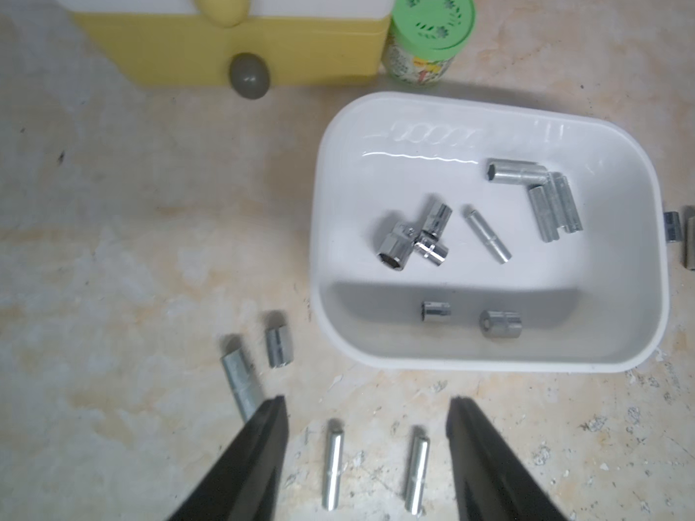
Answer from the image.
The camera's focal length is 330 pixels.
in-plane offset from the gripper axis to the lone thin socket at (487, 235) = right by 9.3 cm and down by 4.1 cm
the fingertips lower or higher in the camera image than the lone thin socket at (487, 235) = lower
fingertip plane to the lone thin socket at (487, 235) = 17.9 cm
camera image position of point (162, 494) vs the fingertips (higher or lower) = lower
